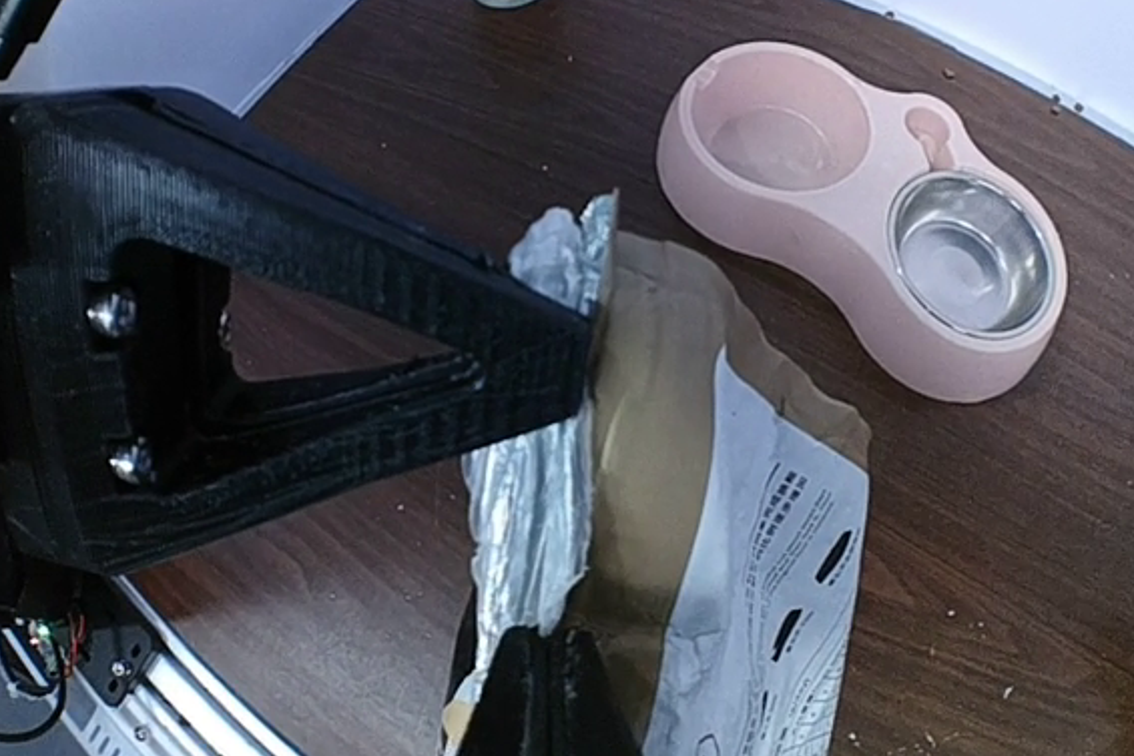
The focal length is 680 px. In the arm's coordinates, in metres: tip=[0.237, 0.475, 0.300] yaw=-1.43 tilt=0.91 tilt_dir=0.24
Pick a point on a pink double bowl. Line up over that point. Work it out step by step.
Pink double bowl: pixel (954, 275)
Going straight down, the gripper lands at: (617, 633)
Error right in the image ~ 0.237 m
Error up in the image ~ 0.195 m
Image right, in the arm's axes = (cos(yaw), sin(yaw)) = (cos(-1.43), sin(-1.43)) = (0.140, -0.990)
Image up, in the arm's axes = (-sin(yaw), cos(yaw)) = (0.990, 0.140)
Move = error right * image right + error up * image up = 0.237 * (0.140, -0.990) + 0.195 * (0.990, 0.140) = (0.226, -0.207) m
Goal = tip + move = (0.237, 0.475) + (0.226, -0.207) = (0.463, 0.268) m
Length of the move = sqrt(0.226**2 + (-0.207)**2) = 0.306 m
Lined up before moving (within 0.02 m)? 0.306 >= 0.02, so no
